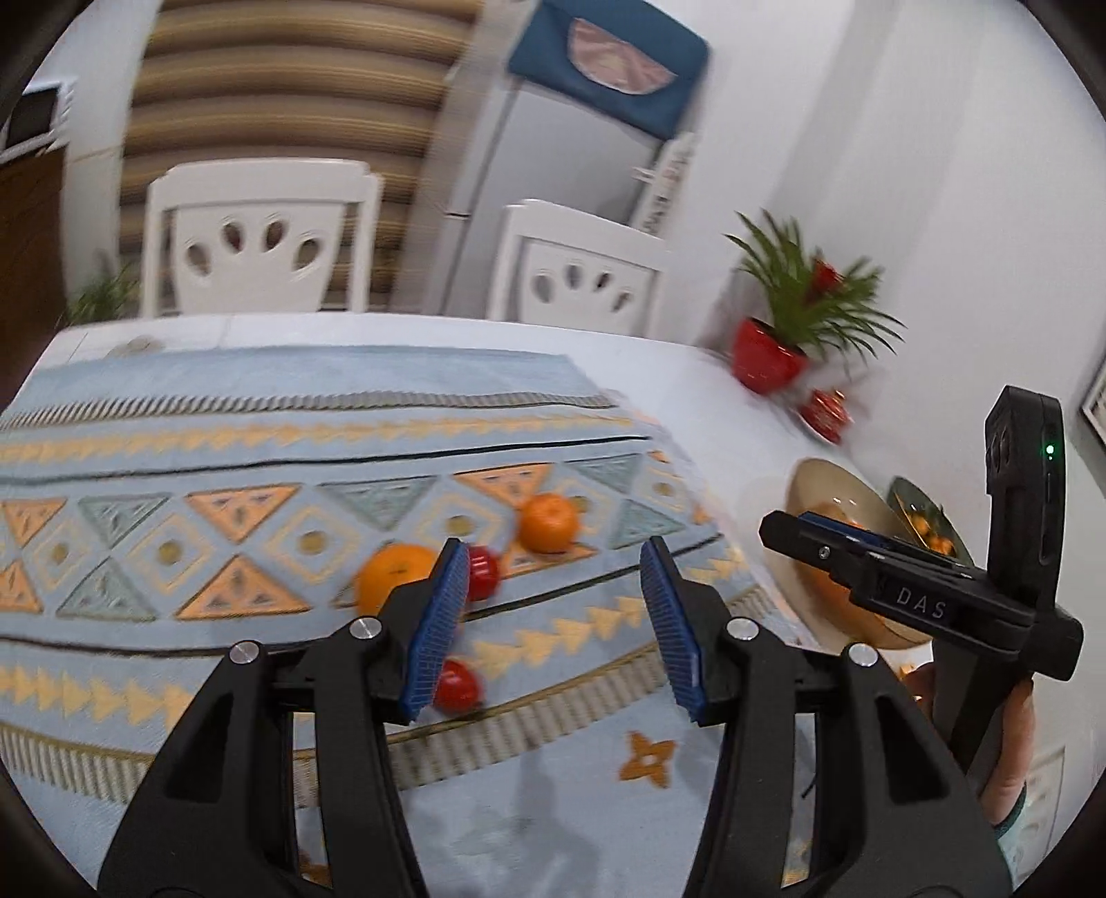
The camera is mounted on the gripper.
Pushing it away from the image centre, which direction does the patterned blue cloth at [208, 414] go: left or right? Answer in JSON.
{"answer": "left"}
If the robot shifts sideways to the camera's right, does it go toward or away from the patterned blue cloth at [208, 414]? Answer in JSON.
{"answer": "away from"}
